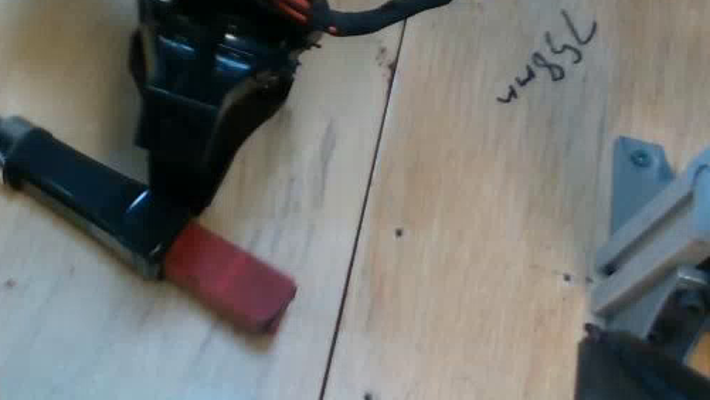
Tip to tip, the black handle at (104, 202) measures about 7.2 centimeters.
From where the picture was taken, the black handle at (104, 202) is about 31.2 centimeters away.
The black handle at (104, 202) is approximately 2.4 centimeters in width.
